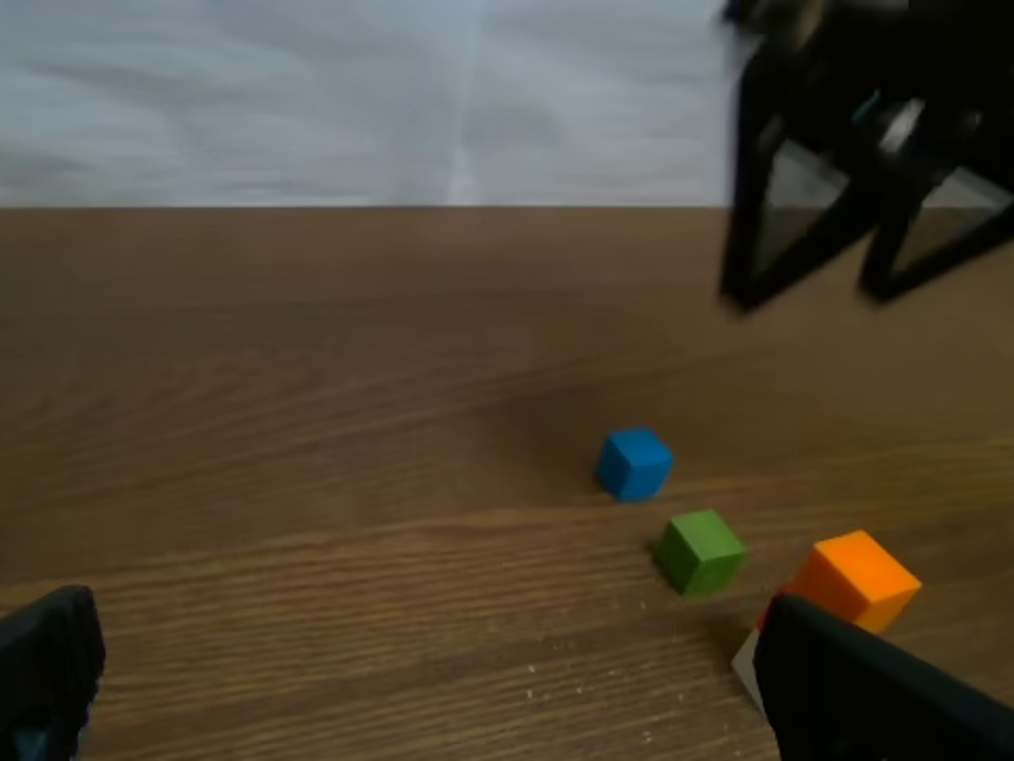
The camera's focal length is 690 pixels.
Can you estimate how far the green cube located at (698, 550) is from the blue cube located at (634, 463) in m? 0.058
To grasp the green cube located at (698, 550), what opening width is needed in m? 0.037
Depth check: which is nearer the camera, the orange cube located at (856, 580) or the green cube located at (698, 550)? orange cube
